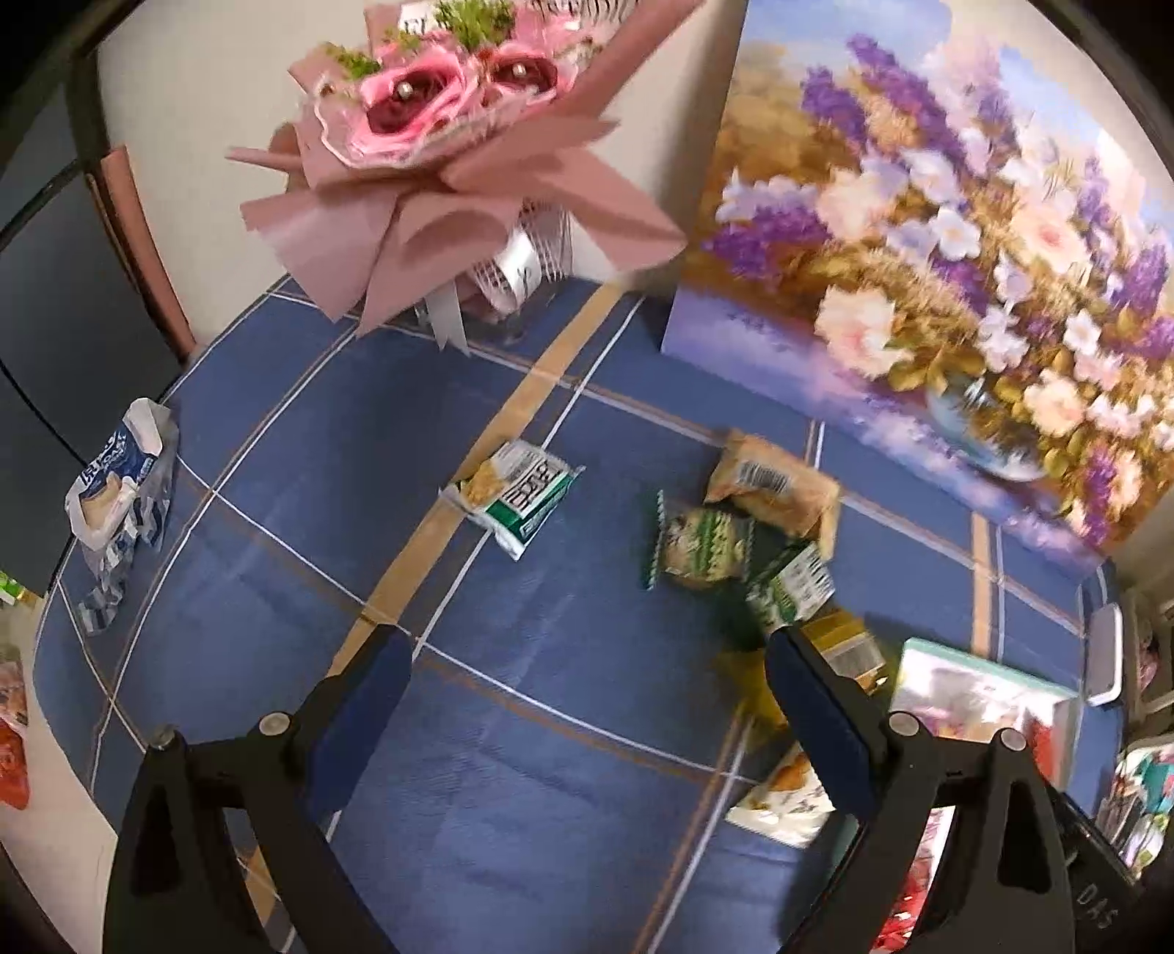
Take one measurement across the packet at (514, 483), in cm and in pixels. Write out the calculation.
Real size ≈ 5.4 cm
Edge pixels: (487, 460), (549, 515)
Apparent size = √((549 - 487)² + (515 - 460)²) = 83 px
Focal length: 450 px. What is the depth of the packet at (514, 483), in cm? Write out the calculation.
Distance = focal length · real size / apparent size = 450 · 5.4 / 83 = 29.3 cm
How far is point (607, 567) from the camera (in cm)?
28.0
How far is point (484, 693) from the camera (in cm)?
23.6
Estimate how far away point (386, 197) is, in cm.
21.2
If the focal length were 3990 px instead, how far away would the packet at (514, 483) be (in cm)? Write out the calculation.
Distance = focal length · real size / apparent size = 3990 · 5.4 / 83 = 259.6 cm
